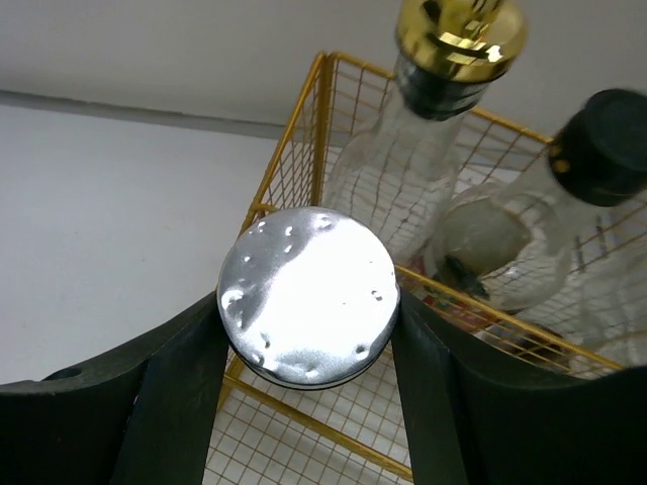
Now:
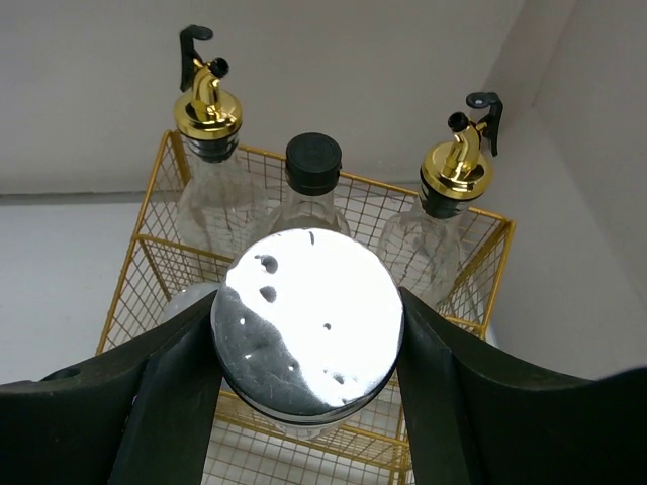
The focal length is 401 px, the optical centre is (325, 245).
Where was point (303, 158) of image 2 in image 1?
[614, 134]
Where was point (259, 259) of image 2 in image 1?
moved
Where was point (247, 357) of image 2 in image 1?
moved
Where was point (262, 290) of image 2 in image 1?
moved
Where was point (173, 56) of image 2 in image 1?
out of view
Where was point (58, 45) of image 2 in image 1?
out of view
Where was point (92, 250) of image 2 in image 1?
[177, 183]
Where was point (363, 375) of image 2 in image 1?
moved
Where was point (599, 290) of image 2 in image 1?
out of view
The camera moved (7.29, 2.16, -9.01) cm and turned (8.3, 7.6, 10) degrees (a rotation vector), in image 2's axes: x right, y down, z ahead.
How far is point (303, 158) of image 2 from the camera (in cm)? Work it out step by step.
Same point in image 1: (614, 134)
Lens distortion: small
Corrected for the turn = (614, 134) rotated by (-8.3, -7.6, -10) degrees = (516, 162)
Shift in x = 516 - 303 = 213 px
Pixels from centre = 516 - 325 = 191 px
Depth = (focal length * move right - pixels from centre * move ahead) / shift = (401 * 7.29 - 191 * (-9.01)) / 213 = (2923.29 - (-1720.91)) / 213 = 4644.2 / 213 = 21.8 cm
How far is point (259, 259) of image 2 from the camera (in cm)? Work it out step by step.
Same point in image 1: it moved, so can't triangulate
Estimated depth ~ 12.4 cm
